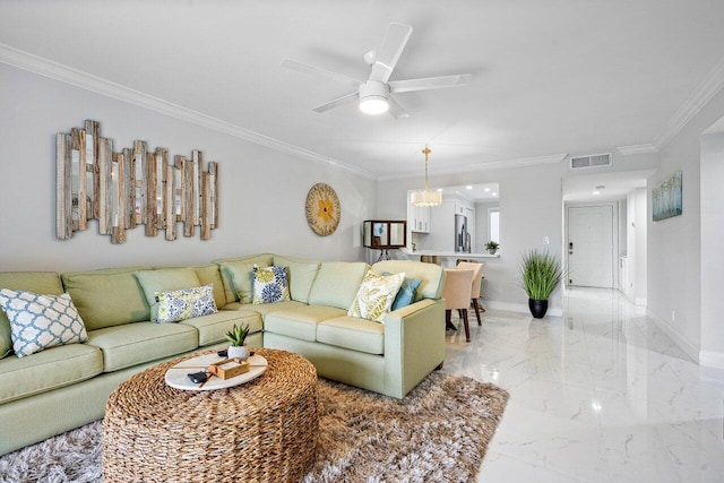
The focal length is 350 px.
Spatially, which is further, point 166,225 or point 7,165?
point 166,225

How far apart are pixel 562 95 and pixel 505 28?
4.36 ft

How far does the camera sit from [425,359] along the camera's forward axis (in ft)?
9.02

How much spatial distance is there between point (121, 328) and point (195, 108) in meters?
2.18

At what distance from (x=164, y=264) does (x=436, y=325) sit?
8.71ft

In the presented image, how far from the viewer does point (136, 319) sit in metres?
2.76

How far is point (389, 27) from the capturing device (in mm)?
1791

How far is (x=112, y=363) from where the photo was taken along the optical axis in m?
2.18

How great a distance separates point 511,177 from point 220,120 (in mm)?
4318

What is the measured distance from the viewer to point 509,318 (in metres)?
5.05

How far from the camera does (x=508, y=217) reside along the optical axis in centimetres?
557

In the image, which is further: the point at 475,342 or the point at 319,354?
the point at 475,342

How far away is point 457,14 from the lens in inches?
77.5

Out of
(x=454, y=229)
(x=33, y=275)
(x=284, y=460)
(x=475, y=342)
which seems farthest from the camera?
(x=454, y=229)

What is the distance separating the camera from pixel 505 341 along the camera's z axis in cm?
395

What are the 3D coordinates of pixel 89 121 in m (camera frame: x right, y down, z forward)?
(-2.23, -0.98, 2.85)

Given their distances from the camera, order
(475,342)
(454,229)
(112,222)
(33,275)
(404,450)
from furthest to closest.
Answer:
(454,229) > (475,342) > (112,222) > (33,275) > (404,450)

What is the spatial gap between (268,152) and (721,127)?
456 centimetres

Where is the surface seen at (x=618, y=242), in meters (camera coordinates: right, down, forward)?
(5.96, 0.03, 8.09)

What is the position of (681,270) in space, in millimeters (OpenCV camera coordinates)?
(3382, 311, 3682)

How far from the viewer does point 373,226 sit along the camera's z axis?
6250mm

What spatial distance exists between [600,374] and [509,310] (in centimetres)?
263

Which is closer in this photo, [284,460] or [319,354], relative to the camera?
[284,460]
